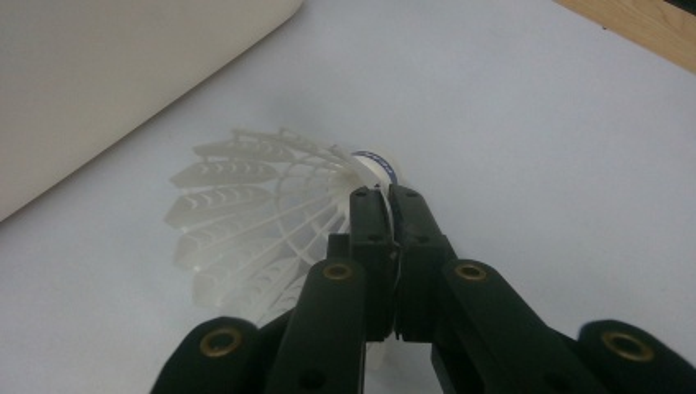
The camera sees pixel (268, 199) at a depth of 15.3 cm.
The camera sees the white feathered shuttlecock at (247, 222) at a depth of 14.6 cm.
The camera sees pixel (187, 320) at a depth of 13.2 cm.
